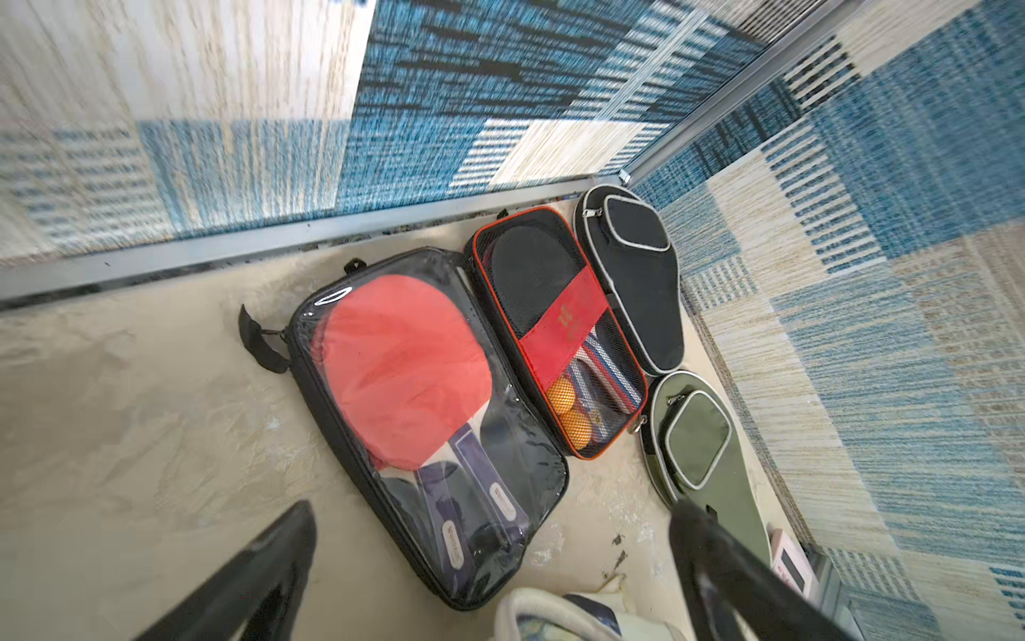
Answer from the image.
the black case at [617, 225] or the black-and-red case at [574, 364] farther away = black case
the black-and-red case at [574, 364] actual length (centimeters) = 26.9
